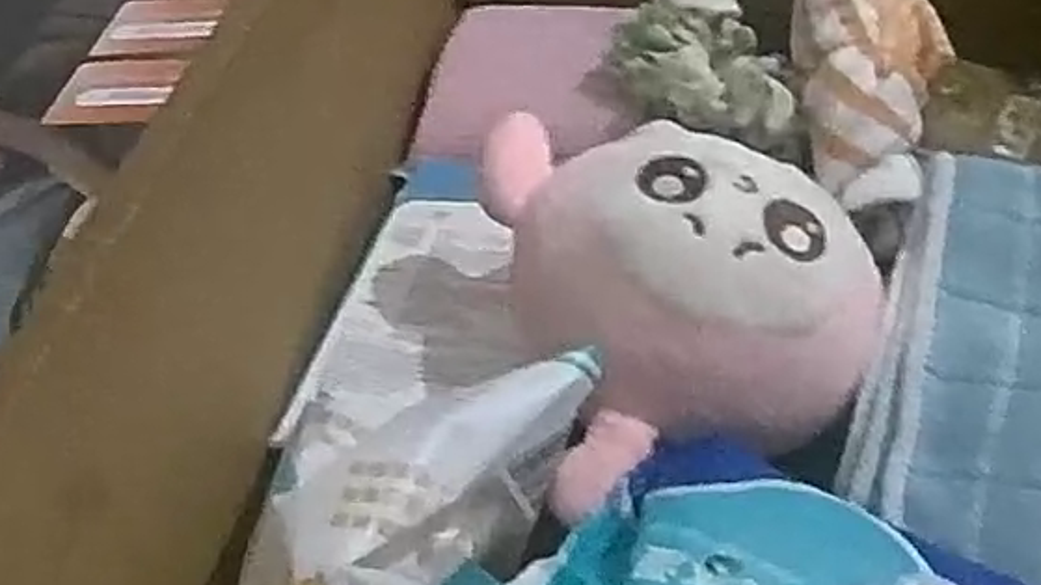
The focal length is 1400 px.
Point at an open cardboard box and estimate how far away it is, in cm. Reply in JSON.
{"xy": [175, 239], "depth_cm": 32.0}
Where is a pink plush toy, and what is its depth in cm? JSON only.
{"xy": [706, 285], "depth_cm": 32.9}
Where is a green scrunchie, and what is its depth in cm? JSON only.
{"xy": [697, 53], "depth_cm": 43.0}
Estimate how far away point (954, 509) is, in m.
0.331
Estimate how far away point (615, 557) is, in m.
0.320
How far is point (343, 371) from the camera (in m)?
0.391
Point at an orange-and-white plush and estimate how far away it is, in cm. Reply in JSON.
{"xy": [865, 62], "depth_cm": 43.3}
